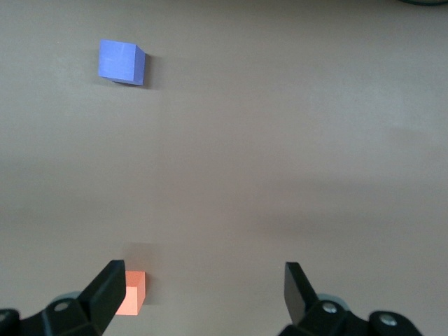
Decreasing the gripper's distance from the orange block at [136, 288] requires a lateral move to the left.
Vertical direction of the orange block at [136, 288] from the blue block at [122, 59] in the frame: down
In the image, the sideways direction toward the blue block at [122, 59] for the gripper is left.
